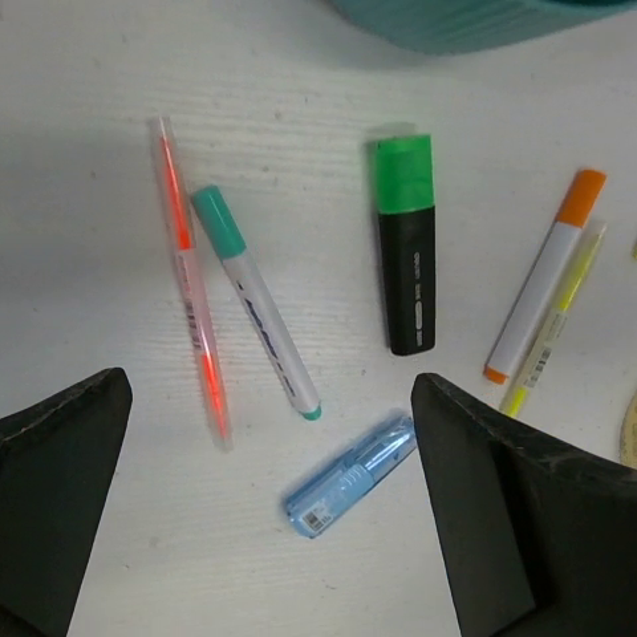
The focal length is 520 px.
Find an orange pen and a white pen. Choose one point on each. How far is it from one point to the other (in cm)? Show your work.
Orange pen: pixel (174, 198), depth ≈ 21.7 cm
White pen: pixel (212, 211), depth ≈ 22.2 cm
Offset in the image plane ≈ 1.6 cm
Depth offset = 22.2 - 21.7 = 0.5 cm
Straight-line distance = √(offset in the image plane² + depth offset²) = √(1.6² + 0.5²) = 1.7 cm
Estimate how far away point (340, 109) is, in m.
0.231
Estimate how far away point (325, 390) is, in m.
0.270
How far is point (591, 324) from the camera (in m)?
0.306
